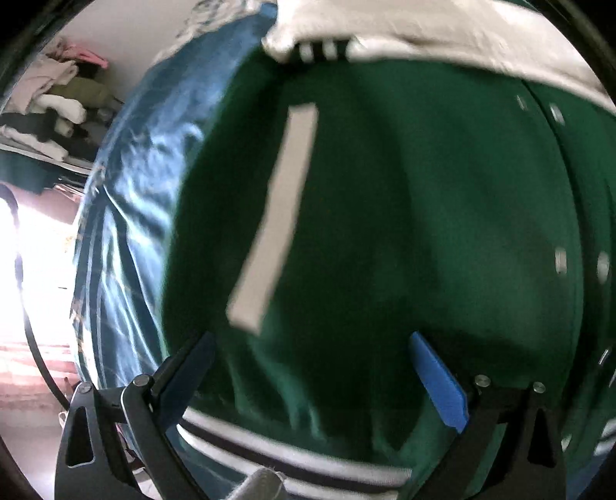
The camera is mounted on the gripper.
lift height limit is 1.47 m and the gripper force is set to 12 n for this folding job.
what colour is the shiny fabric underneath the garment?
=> the shiny fabric is blue.
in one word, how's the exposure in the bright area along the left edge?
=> overexposed
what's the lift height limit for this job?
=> 1.47 m
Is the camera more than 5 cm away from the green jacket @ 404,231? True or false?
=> True
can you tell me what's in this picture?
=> a garment with striped trim is laid out on a shiny fabric surface, with gripper fingers in the foreground and a pile of clothes off in the corner.
